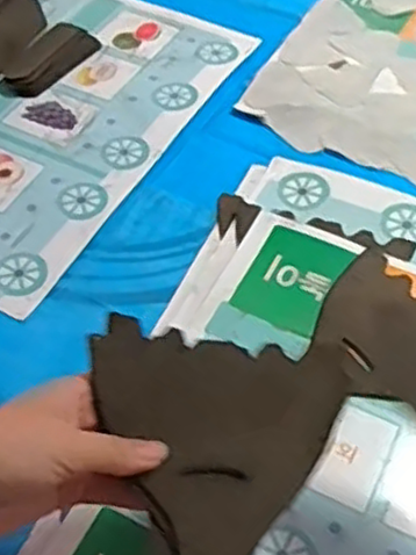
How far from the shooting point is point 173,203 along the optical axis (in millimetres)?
625

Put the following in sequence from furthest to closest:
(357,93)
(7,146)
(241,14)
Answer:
(241,14)
(357,93)
(7,146)

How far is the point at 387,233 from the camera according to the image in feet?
1.995

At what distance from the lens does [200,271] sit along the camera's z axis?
58.2 cm

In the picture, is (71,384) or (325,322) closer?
(71,384)

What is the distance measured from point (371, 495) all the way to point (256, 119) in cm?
35.0

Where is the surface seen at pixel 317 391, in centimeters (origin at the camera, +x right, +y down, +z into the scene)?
(5.6, 5.9, 41.0)

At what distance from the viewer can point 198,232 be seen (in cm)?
61.1

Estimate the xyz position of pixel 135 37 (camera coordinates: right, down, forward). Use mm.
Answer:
(-70, -227, 764)

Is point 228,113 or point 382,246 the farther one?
point 228,113

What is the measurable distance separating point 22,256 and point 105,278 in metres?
0.065

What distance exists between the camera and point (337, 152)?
0.674m

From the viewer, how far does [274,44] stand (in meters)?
0.756

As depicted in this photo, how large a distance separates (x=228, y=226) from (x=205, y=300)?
0.239 feet

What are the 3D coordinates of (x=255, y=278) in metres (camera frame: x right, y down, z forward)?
(0.033, 0.001, 0.574)

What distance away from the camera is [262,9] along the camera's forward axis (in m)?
0.813

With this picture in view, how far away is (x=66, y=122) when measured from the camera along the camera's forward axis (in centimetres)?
68.0

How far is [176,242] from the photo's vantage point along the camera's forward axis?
1.980 feet

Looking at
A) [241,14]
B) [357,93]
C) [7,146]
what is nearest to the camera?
[7,146]

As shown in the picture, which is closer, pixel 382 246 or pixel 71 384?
pixel 71 384

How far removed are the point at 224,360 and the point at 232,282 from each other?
0.535ft

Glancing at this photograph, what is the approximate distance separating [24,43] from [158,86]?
136mm

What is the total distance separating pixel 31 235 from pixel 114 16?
289 mm
